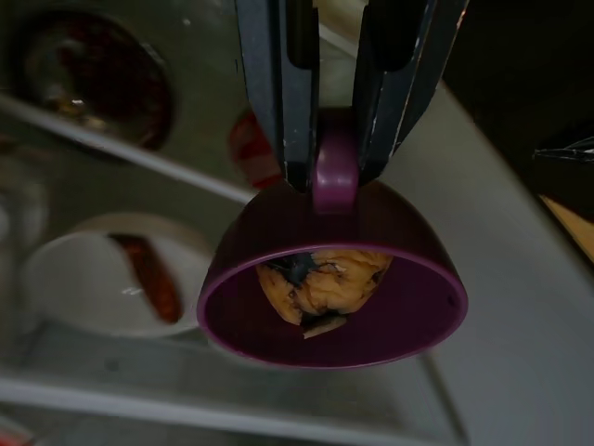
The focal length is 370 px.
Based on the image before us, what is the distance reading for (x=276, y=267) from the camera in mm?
136

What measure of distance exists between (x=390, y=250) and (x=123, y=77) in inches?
15.38

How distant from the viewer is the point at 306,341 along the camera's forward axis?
16.3cm

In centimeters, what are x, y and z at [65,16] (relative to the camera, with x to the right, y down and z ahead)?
(-21.2, -19.7, 33.7)

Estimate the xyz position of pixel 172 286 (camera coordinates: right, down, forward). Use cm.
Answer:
(-10.2, 4.8, 30.6)

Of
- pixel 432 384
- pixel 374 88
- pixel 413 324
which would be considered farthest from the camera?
pixel 432 384

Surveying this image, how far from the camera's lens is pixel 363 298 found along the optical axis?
0.14 m

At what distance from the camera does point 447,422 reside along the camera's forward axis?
0.817ft

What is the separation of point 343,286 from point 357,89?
2.78 inches

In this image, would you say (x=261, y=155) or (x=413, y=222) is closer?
(x=413, y=222)

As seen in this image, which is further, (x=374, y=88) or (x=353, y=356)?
(x=353, y=356)

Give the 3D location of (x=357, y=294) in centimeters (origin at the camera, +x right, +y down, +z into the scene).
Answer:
(2.3, 2.3, 13.3)

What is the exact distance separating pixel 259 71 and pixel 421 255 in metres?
0.06

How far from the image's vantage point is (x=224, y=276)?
0.10 meters

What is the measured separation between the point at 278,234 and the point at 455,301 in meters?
0.07

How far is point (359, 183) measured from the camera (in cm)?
9.5

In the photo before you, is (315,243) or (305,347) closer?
(315,243)

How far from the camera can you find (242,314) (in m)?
0.15

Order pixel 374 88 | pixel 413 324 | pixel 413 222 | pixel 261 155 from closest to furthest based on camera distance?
pixel 374 88, pixel 413 222, pixel 413 324, pixel 261 155

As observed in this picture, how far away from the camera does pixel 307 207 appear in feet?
0.33

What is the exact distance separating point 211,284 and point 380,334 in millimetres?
83

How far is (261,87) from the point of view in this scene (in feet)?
0.24
